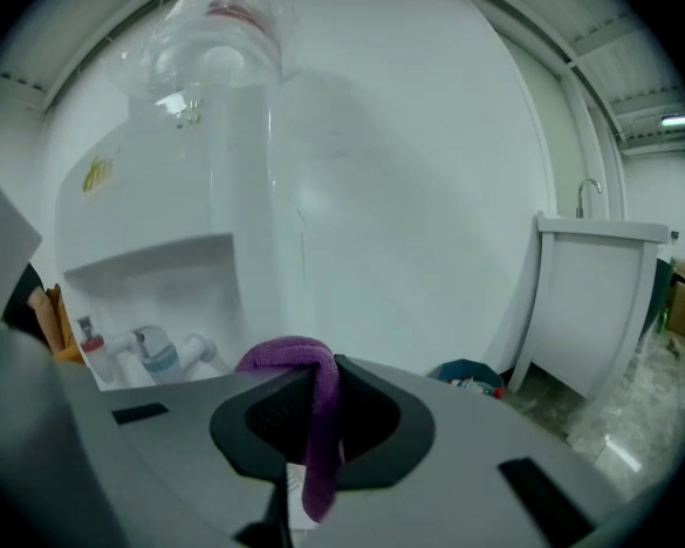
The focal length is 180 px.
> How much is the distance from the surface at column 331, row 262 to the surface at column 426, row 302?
Just about 0.307 meters.
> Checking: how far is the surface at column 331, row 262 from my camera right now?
0.443 meters.
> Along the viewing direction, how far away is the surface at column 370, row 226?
The surface at column 370, row 226 sits about 0.440 meters away.
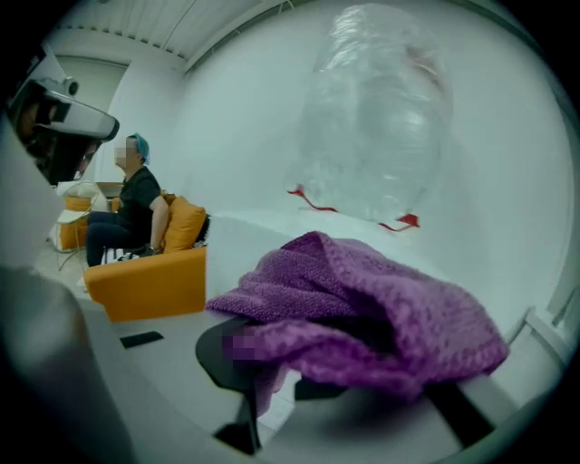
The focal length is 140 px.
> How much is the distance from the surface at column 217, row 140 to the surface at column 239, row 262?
Just about 0.986 meters.
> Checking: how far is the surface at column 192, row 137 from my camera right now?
0.958 meters.
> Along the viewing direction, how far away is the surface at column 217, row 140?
The surface at column 217, row 140 sits about 0.752 meters away.
